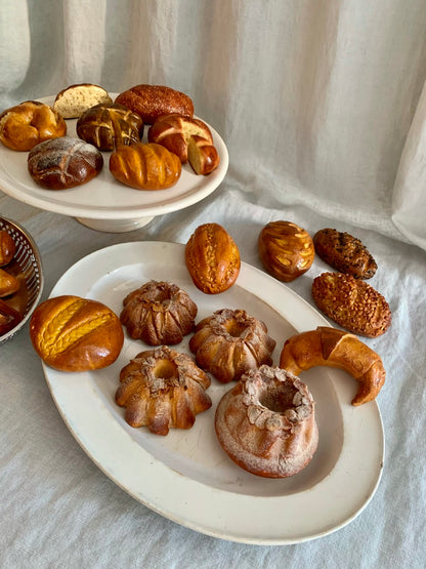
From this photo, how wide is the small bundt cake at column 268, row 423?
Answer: 10.3 cm
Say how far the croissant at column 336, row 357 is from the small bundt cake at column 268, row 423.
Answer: 13.2 cm
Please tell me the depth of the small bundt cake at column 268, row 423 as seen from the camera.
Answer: 76.0 cm
